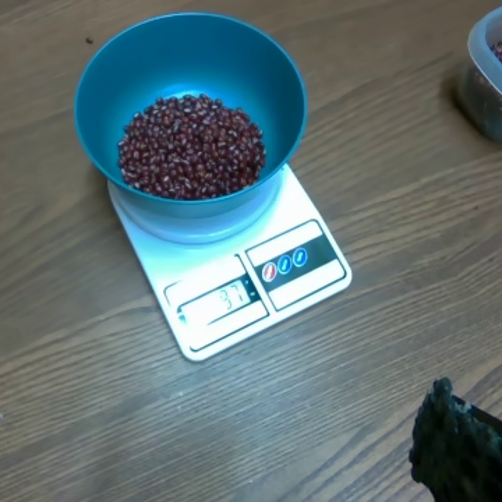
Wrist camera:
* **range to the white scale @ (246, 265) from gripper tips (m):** 0.273
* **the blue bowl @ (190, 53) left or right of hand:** left
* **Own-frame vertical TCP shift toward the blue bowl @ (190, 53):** up
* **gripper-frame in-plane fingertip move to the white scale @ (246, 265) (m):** right 0.030; down 0.099
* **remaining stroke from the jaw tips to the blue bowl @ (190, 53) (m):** 0.341
